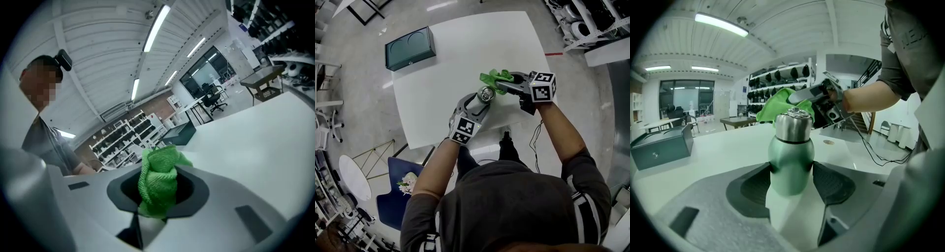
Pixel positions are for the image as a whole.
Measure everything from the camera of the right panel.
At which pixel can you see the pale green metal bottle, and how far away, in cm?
(791,162), 8.1 cm

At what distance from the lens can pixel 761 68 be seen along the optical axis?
2.587 metres

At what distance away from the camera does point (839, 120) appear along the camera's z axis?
0.174 meters

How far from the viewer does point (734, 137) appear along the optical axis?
0.955 feet

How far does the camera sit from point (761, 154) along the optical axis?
0.680ft

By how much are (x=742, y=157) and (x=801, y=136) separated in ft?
0.632

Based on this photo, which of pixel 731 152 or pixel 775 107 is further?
pixel 731 152

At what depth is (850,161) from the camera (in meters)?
0.202

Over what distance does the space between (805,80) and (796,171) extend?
178.4 centimetres

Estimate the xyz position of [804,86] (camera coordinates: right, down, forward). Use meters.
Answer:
(0.278, -0.750, 1.304)

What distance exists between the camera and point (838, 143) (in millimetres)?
336

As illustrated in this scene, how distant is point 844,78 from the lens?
18.706ft

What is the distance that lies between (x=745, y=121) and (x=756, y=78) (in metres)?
1.551

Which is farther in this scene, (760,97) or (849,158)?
(760,97)

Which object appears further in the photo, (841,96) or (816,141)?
(816,141)

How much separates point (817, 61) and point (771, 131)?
2164 mm

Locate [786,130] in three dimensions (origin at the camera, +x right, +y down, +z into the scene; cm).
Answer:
(-0.5, 0.5, 8.6)

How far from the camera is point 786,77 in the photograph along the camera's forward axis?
1.985 m
